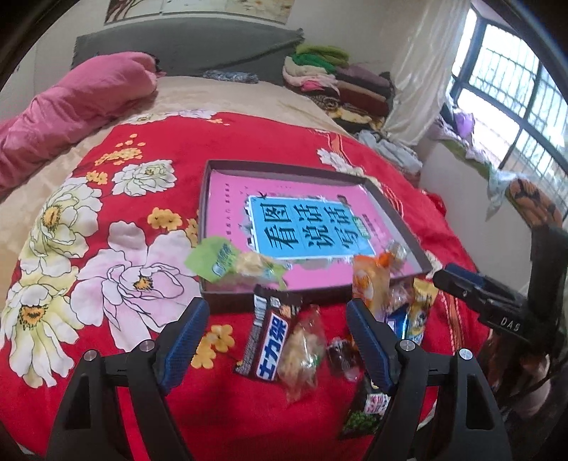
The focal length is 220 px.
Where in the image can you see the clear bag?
(301, 355)

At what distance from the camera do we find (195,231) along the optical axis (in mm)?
244

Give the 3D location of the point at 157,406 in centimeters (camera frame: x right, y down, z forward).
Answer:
(-3.5, 4.7, 4.2)

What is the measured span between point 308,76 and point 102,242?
69.89 inches

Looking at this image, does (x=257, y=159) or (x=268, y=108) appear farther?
(x=268, y=108)

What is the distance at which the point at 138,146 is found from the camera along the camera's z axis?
1.104 ft

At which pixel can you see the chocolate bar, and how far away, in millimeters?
[268, 344], 157 millimeters

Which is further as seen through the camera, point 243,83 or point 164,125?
point 243,83

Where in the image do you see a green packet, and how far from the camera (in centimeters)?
(216, 259), 18.9 centimeters

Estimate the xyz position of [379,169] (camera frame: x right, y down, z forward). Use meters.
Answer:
(0.276, -0.204, 0.537)

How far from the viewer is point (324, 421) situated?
14.1cm

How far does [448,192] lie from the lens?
1337 mm

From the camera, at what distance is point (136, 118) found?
1.441ft

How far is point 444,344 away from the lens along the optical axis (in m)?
0.21

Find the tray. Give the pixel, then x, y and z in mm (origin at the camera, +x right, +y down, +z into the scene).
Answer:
(227, 167), at (-82, -119, 324)

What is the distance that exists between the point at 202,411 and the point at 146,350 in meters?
0.11

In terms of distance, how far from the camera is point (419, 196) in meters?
0.47

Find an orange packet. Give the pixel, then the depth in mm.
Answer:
(369,284), 172 mm

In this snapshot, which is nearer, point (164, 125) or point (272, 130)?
point (164, 125)

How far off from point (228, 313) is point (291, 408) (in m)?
0.10

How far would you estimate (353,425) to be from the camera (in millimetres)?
135

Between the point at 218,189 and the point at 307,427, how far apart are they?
12.03 inches

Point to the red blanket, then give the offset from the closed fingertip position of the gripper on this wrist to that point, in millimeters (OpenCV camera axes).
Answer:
[117, 284], offset (-156, 5, 35)
